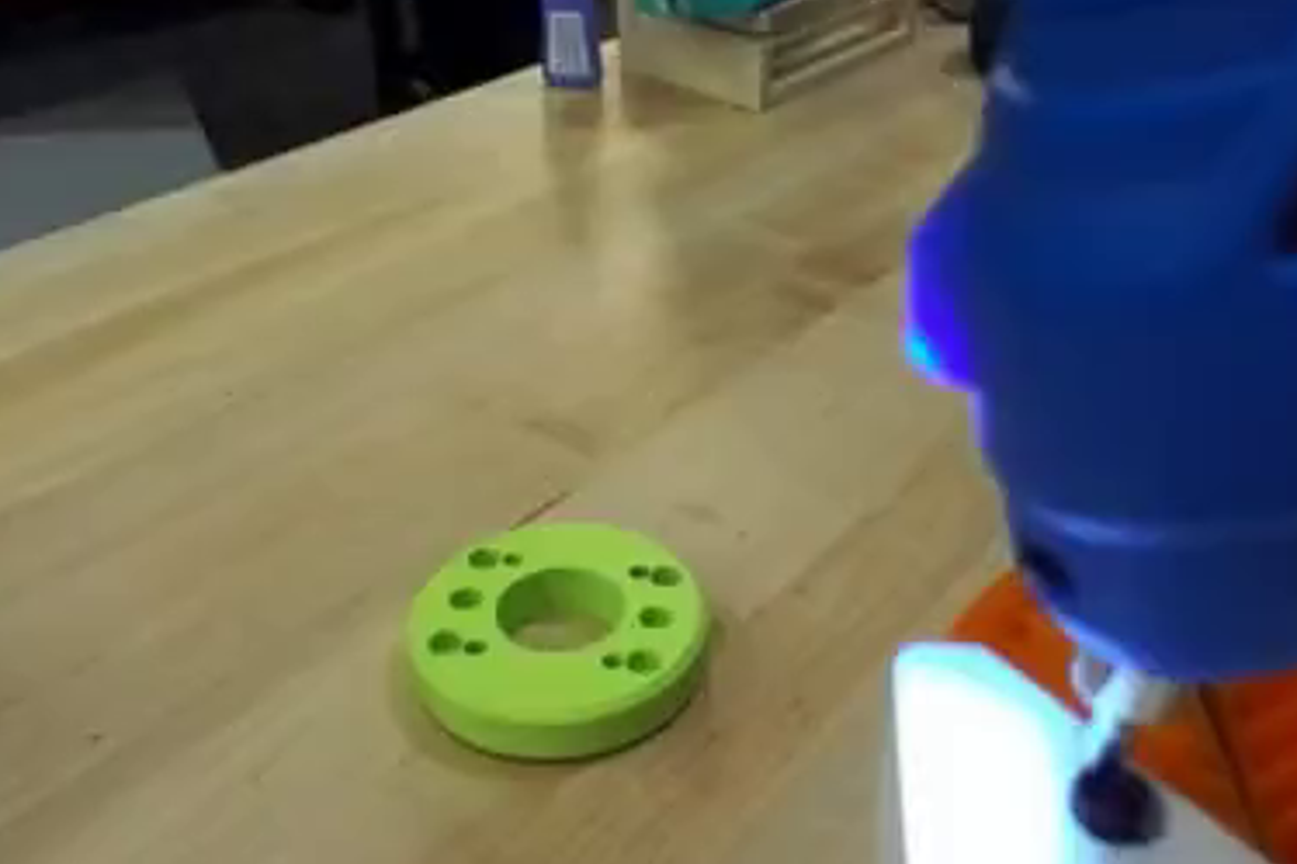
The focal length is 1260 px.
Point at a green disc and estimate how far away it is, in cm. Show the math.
Location: (560, 622)
Edges: (407, 641), (702, 641)
Apparent span = 702 − 407 = 295 px
True span ≈ 8.6 cm
Distance from the camera = focal length × true span / apparent span = 1260 × 8.6 / 295 = 36.7 cm
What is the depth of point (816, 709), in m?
0.387
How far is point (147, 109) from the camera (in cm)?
152.5
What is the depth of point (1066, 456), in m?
0.113
